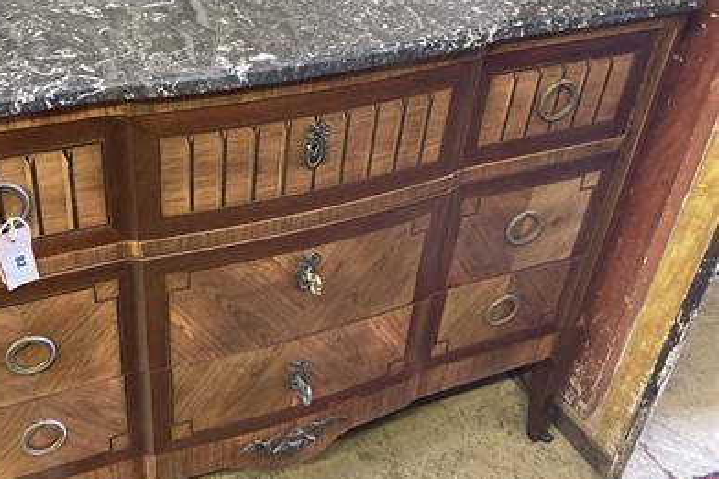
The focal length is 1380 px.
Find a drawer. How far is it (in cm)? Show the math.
Location: (305, 142)
Opposite edges: (158, 175), (463, 112)
Span in the image = sqrt((463 - 158)**2 + (175 - 112)**2) = 311 px
Actual span ~ 35.7 cm
Depth = focal length * actual span / span in the image = 1380 * 35.7 / 311 = 158.4 cm
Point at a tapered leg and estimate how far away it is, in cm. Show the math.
Location: (551, 384)
Opposite edges: (530, 439), (571, 329)
Span in the image = sqrt((571 - 530)**2 + (439 - 329)**2) = 117 px
Actual span ~ 17.8 cm
Depth = focal length * actual span / span in the image = 1380 * 17.8 / 117 = 209.9 cm
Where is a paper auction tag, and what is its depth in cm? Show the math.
Location: (15, 254)
Opposite edges: (11, 219), (19, 287)
Span in the image = sqrt((19 - 11)**2 + (287 - 219)**2) = 68 px
Actual span ~ 7.5 cm
Depth = focal length * actual span / span in the image = 1380 * 7.5 / 68 = 152.2 cm
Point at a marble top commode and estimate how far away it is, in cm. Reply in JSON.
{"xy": [154, 4], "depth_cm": 161.2}
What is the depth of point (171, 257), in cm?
159.9
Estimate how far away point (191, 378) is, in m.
1.727
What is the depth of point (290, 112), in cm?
154.6
